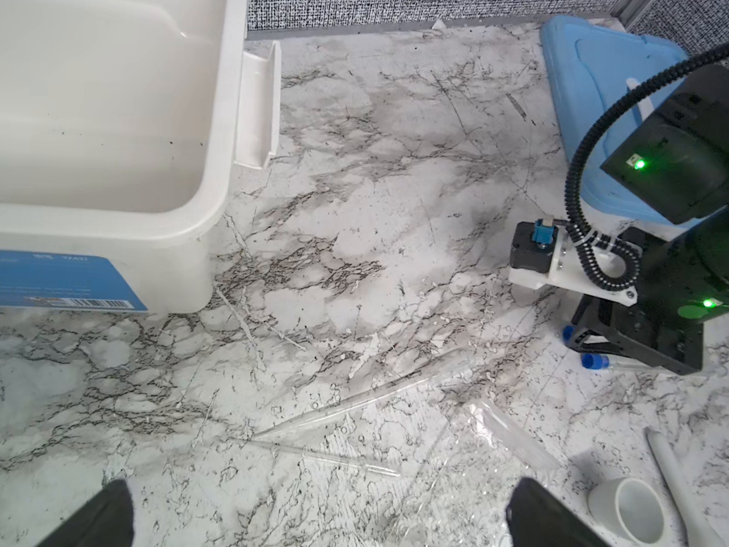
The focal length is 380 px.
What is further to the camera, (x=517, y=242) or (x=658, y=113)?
(x=517, y=242)

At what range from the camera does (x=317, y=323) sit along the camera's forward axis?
1.146 ft

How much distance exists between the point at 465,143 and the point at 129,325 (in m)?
0.421

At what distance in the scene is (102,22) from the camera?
0.287m

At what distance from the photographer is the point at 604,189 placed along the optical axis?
495 millimetres

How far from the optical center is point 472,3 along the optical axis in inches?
24.37

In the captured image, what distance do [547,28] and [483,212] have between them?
1.168 ft

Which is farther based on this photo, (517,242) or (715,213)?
(517,242)

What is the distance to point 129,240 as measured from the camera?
0.161 m

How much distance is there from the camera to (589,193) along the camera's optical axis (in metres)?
0.499

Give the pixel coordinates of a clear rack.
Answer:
(465, 495)

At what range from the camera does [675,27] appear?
27.58 inches

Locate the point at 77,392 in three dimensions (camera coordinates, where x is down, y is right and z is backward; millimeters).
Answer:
(88, -227, -271)

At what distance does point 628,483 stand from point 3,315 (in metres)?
0.528

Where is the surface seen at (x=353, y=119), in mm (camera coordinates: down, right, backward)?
(-172, -16, -463)

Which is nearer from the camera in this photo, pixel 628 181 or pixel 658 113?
pixel 658 113

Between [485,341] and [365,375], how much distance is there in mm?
128

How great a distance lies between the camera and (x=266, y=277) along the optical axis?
1.161 ft
